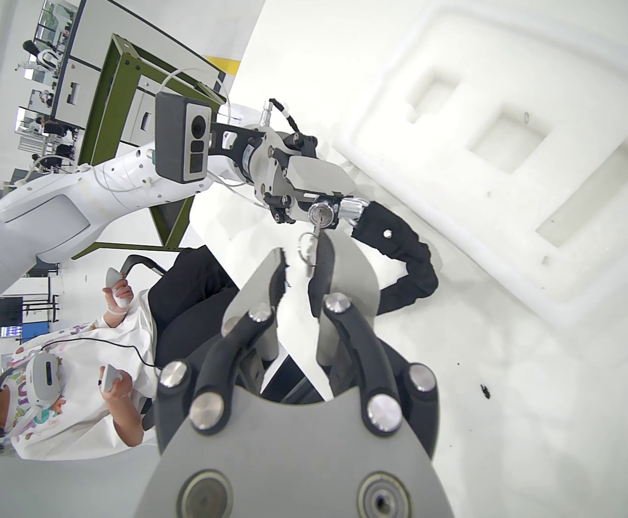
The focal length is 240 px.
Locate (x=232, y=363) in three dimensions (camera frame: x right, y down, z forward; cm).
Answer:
(-2.1, 3.3, 6.9)

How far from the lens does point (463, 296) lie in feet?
0.826

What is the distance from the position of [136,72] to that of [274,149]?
650mm

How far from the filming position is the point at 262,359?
0.084 metres

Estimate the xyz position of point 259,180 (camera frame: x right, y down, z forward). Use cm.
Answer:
(-4.9, -7.7, 25.8)

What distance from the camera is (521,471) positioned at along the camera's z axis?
8.17 inches

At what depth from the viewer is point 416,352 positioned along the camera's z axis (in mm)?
283

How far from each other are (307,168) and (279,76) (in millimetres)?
351

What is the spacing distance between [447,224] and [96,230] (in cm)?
49.0

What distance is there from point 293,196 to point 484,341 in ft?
0.828

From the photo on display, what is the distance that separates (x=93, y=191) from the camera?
32.4 centimetres

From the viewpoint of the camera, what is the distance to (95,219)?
0.349 m

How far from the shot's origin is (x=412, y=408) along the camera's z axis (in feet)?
0.200

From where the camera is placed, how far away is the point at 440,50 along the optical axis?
23.5cm

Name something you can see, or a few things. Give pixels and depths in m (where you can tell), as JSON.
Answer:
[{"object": "silver key", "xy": [311, 247]}, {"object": "chrome lock cylinder", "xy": [320, 213], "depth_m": 0.189}, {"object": "white foam tray", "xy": [491, 122], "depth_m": 0.209}]

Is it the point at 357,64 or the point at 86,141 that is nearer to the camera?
the point at 357,64

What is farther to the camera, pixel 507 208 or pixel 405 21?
pixel 405 21

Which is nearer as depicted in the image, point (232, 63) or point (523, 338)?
point (523, 338)
